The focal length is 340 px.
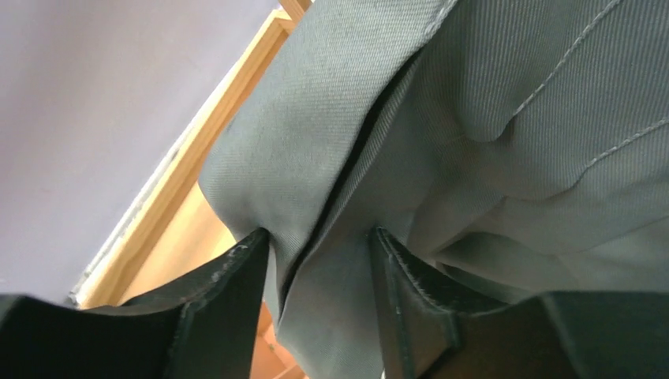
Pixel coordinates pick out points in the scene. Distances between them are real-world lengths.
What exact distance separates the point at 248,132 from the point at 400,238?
3.18 inches

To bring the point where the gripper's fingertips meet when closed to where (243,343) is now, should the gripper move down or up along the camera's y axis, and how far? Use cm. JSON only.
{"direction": "down", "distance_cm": 2.8}

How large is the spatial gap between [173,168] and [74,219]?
22.4 cm

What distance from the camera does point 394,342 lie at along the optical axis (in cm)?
9.4

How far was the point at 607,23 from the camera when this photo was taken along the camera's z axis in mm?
98

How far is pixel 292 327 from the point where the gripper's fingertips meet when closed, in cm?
4.7

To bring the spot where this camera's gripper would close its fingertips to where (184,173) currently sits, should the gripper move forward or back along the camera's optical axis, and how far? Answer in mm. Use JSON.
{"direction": "forward", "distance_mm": 400}

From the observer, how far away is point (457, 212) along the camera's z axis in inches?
6.30

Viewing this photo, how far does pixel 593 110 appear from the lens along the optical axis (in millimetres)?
113

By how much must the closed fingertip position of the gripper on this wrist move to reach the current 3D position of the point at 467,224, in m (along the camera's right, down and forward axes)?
(0.070, -0.004, 0.017)

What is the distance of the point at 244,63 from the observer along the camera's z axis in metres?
0.550

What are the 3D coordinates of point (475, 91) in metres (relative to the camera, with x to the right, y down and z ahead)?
(0.045, -0.033, 0.111)

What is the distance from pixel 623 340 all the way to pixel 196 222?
561 millimetres

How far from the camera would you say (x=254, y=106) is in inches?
4.79

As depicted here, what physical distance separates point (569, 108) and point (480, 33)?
1.74 inches

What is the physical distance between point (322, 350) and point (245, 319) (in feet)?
0.243

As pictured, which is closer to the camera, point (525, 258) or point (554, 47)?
point (554, 47)

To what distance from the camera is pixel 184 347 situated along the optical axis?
0.209 feet

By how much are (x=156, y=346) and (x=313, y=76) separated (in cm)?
8.2

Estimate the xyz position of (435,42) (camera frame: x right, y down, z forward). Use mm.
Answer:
(28, -43, 97)

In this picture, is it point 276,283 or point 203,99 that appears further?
point 203,99

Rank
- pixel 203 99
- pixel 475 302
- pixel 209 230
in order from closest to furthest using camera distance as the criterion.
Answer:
pixel 475 302 → pixel 209 230 → pixel 203 99

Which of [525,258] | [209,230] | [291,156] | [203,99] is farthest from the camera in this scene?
[203,99]

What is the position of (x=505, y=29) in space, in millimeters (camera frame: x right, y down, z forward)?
(48, -47, 97)

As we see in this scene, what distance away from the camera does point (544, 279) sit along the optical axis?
18.2 centimetres

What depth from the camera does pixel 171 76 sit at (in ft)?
1.915
